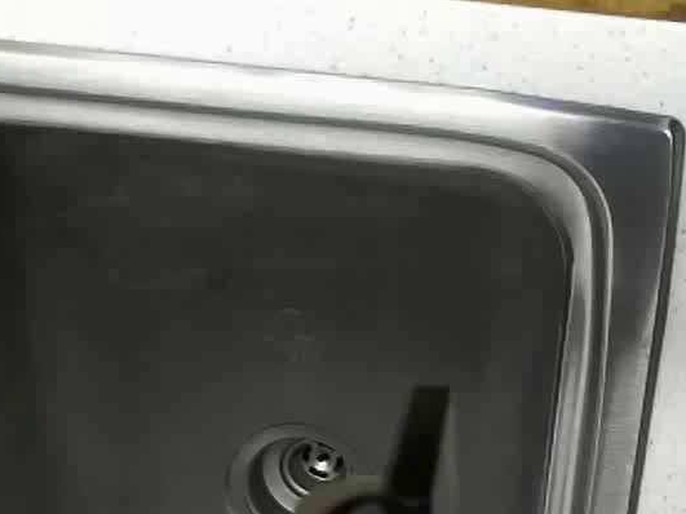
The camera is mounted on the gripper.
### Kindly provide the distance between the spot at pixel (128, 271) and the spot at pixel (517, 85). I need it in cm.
roughly 32.3 centimetres

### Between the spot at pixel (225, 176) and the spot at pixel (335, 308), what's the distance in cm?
roughly 10.8 centimetres

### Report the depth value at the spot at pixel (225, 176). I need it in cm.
roughly 62.9 centimetres

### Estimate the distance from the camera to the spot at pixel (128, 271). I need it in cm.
roughly 66.7 centimetres

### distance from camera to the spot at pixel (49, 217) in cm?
roughly 65.9 centimetres

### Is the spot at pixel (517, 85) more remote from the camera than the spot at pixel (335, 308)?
no

